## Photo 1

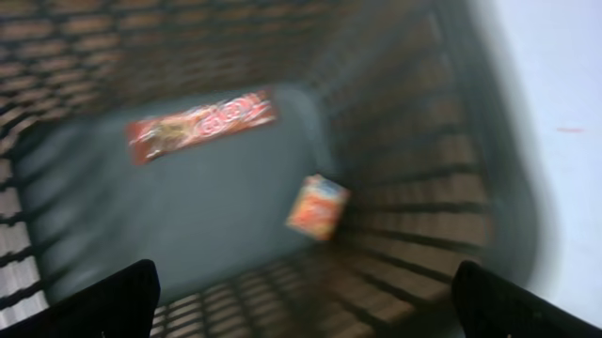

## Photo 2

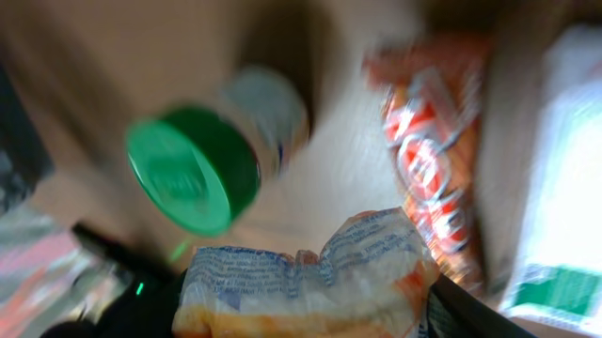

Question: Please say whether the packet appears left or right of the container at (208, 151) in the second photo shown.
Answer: right

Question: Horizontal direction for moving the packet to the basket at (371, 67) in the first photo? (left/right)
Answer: right

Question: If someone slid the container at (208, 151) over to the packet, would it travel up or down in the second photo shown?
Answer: down

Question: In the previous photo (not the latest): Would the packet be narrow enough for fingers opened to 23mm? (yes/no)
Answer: no

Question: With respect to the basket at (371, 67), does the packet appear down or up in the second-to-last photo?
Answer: down

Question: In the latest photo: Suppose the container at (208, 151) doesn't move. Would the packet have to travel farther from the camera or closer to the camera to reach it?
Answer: farther

